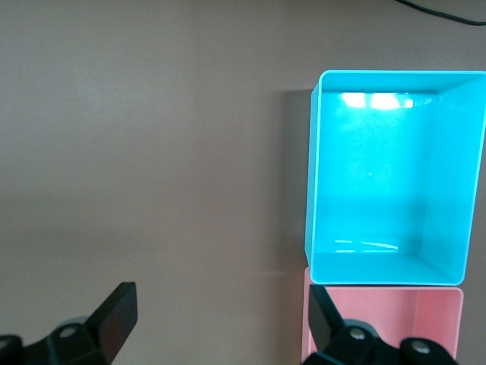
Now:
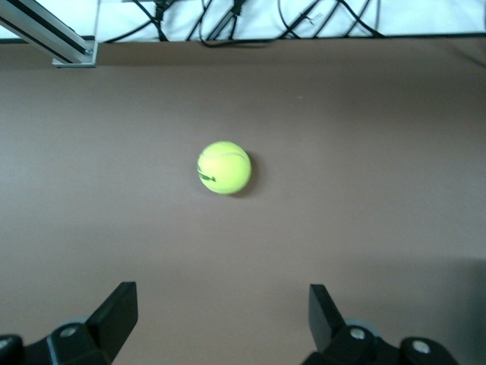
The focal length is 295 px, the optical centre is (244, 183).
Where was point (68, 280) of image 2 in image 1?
out of view
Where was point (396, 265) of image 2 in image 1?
[233, 99]
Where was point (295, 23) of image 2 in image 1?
out of view
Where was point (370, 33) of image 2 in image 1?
out of view
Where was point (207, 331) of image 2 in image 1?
[107, 163]
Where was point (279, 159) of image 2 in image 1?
[145, 23]
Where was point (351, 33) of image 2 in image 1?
out of view
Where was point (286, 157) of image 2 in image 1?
[150, 22]
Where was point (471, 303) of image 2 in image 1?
[279, 119]
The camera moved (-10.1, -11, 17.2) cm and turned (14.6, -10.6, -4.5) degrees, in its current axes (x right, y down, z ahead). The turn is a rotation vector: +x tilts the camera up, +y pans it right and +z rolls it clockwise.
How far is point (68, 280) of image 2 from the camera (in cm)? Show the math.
In image 1: out of view, so can't triangulate
Depth ≈ 44.1 cm
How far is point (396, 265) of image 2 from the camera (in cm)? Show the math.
In image 1: (233, 99)
Lens distortion: small
Without the rotation = (233, 99) rotated by (-14.6, 10.6, 4.5) degrees = (291, 178)
Shift in x = 291 - 396 = -105 px
Pixels from centre = 291 - 244 = 47 px
Depth = (focal length * move right - pixels from centre * move ahead) / shift = (295 * (-10.1) - 47 * 17.2) / (-105) = (-2979.5 - 808.4) / (-105) = -3787.9 / (-105) = 36.1 cm
